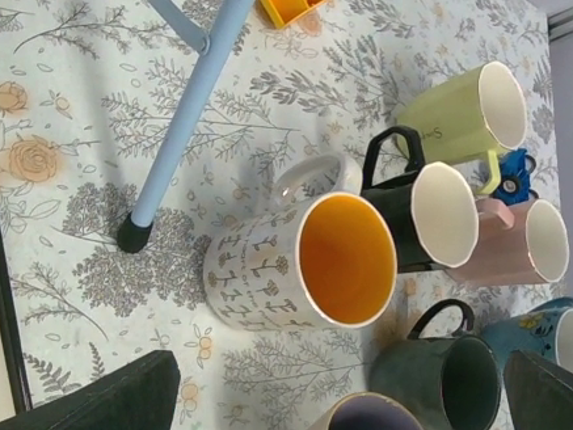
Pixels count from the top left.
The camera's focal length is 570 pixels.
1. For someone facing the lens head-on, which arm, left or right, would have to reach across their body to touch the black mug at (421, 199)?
right
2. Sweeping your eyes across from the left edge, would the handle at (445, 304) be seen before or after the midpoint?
after
